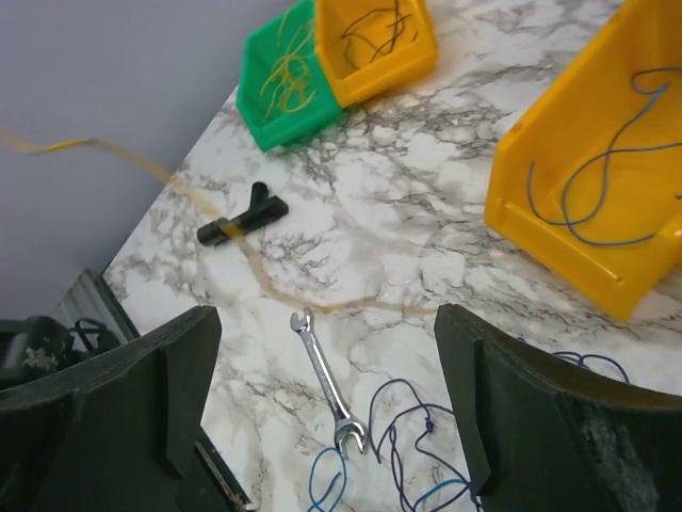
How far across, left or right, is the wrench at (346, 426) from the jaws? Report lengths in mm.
About 9mm right, I think.

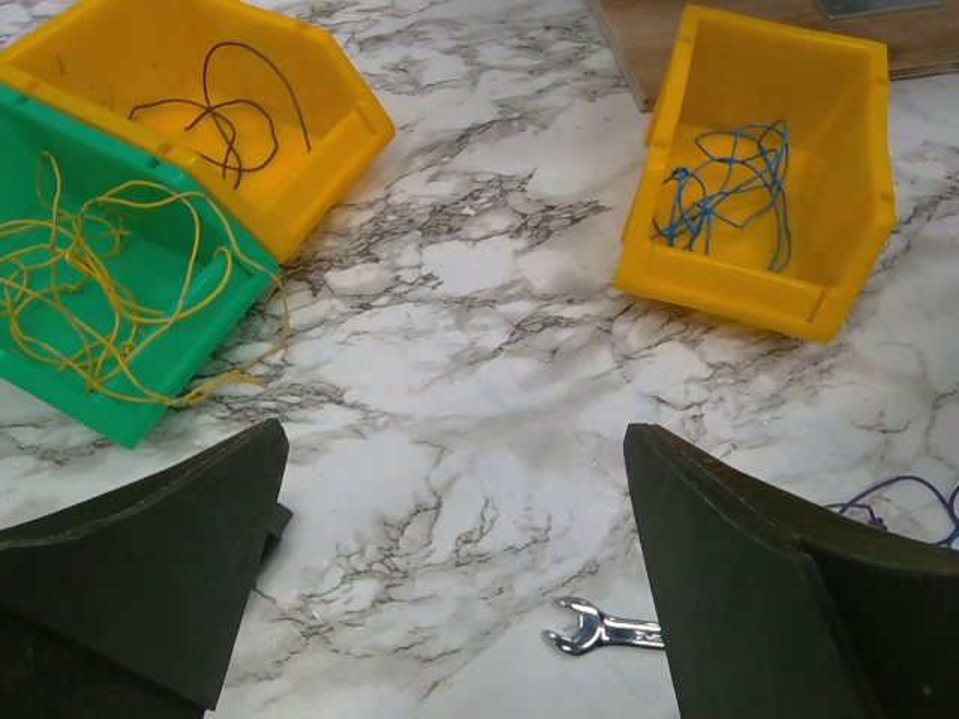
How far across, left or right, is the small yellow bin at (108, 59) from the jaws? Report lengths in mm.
About 223mm left, I think.

